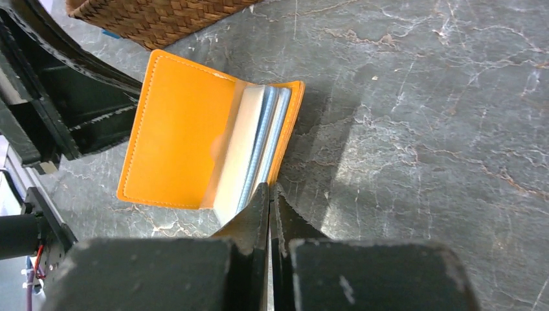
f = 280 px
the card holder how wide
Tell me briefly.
The width of the card holder is 6.0cm.
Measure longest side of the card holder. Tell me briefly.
The span of the card holder along its longest direction is 9.7cm.
